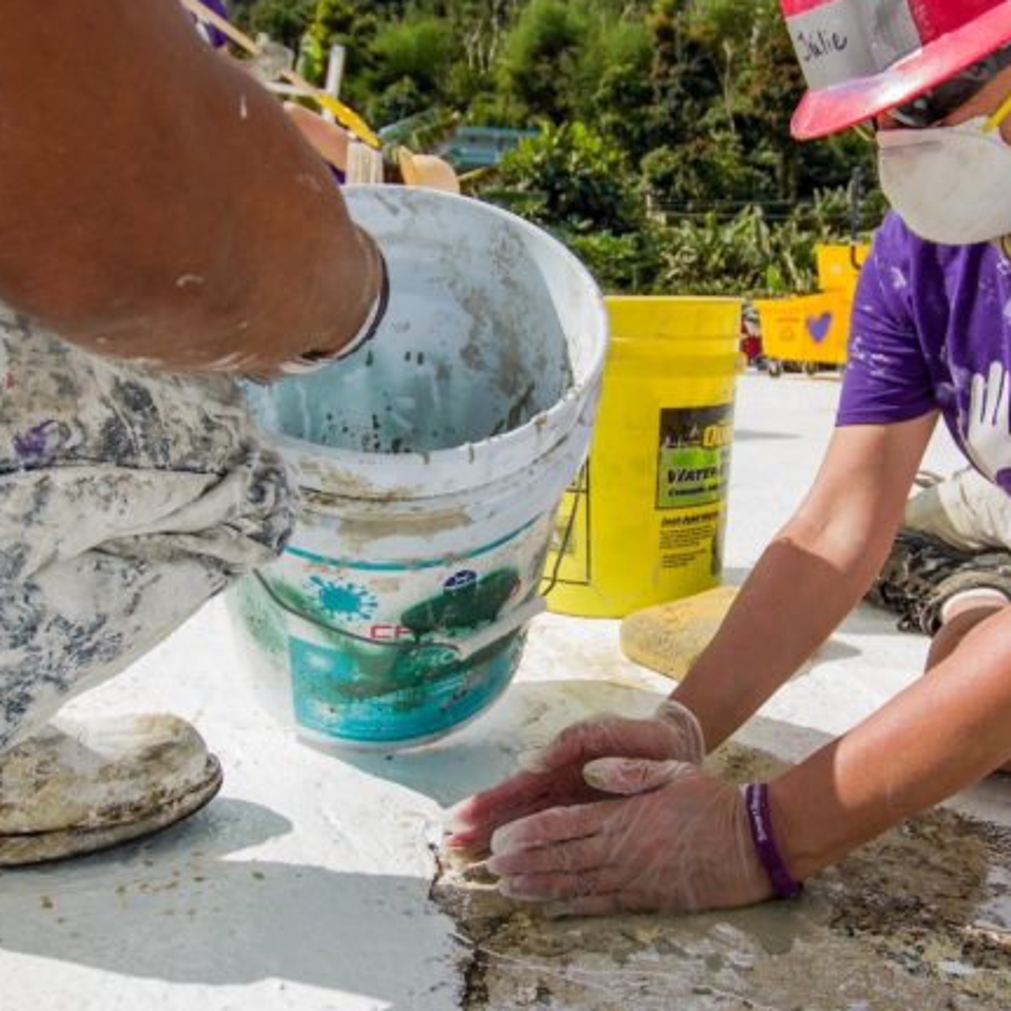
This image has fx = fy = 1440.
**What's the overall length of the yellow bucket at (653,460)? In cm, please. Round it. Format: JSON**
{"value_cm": 33}

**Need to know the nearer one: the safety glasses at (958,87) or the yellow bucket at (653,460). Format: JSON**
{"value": "safety glasses"}

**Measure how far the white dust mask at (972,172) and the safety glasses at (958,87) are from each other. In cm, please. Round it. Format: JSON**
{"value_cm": 5}

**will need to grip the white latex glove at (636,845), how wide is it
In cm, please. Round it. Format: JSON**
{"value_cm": 10}

